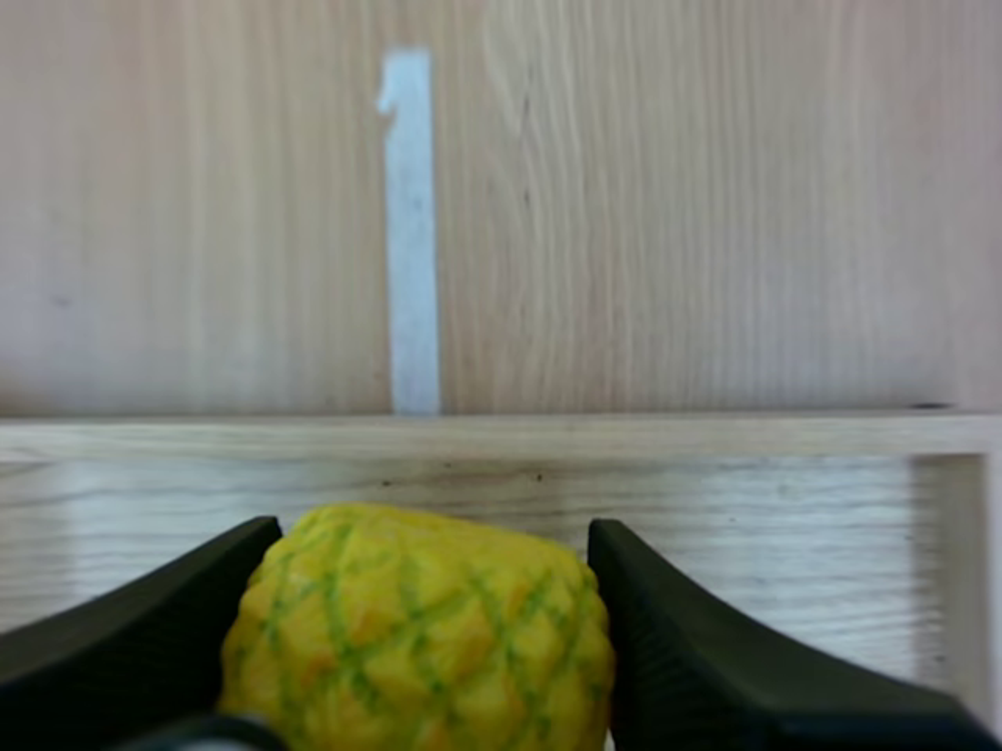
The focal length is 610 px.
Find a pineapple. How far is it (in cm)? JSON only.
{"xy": [395, 629], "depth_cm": 7.9}
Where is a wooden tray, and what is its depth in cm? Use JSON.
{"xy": [847, 528], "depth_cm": 13.9}
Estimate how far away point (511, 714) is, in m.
0.077
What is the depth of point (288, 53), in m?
0.154
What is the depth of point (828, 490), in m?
0.139
